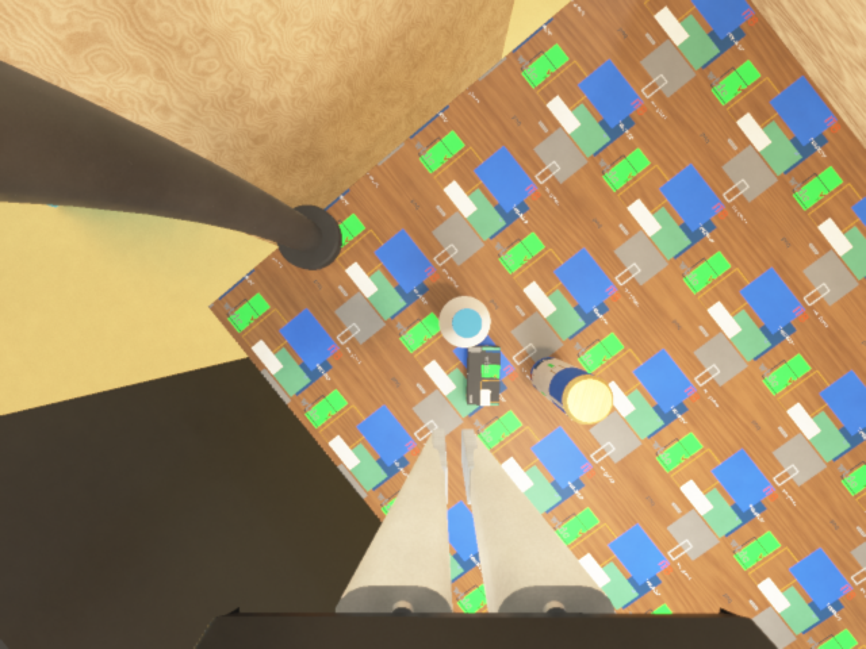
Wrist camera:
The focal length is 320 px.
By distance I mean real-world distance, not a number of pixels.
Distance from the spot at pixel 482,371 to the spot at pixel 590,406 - 14.9 cm
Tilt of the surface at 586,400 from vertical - 90°
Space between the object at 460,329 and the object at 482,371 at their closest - 1.0 cm
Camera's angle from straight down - 3°
